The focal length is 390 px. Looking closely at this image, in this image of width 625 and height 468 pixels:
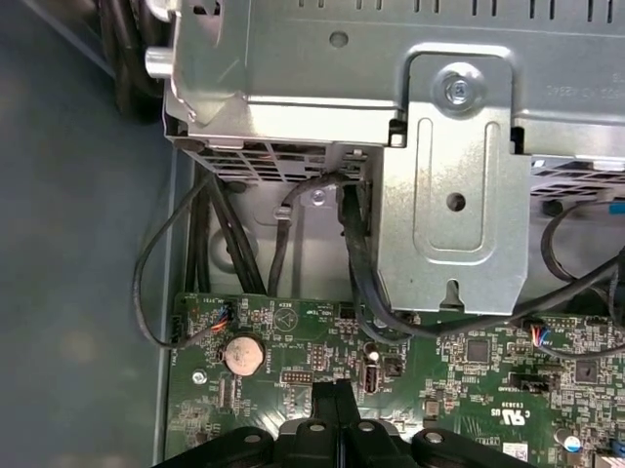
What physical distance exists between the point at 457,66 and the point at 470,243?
58 mm

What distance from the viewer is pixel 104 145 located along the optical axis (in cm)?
13.9

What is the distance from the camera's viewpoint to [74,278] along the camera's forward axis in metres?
0.125

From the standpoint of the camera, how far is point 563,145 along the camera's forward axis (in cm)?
12.7

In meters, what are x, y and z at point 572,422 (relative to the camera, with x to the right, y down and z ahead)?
(0.138, 0.097, 0.202)

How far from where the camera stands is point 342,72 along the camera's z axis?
12.6 cm

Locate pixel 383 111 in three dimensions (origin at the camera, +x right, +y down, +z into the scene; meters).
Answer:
(0.024, -0.042, 0.127)

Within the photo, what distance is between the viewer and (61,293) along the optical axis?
0.119m

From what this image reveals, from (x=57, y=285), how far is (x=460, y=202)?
5.06 inches

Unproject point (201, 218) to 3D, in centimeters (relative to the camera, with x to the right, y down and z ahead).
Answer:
(-6.2, -1.1, 22.1)

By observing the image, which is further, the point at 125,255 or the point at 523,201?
the point at 125,255

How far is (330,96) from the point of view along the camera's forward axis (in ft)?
0.414

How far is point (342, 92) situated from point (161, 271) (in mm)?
127

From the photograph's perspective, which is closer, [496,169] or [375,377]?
[496,169]

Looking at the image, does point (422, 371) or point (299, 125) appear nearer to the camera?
point (299, 125)

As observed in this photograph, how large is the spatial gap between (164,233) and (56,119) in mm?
88

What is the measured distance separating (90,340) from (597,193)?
232 millimetres

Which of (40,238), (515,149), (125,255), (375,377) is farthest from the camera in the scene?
(375,377)

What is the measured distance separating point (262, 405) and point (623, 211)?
0.210 m

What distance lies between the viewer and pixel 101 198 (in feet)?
0.453

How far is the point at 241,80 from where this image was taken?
120mm

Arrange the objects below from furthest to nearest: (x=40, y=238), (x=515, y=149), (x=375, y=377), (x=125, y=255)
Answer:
(x=375, y=377) → (x=125, y=255) → (x=515, y=149) → (x=40, y=238)

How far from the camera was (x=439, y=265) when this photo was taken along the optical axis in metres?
0.124
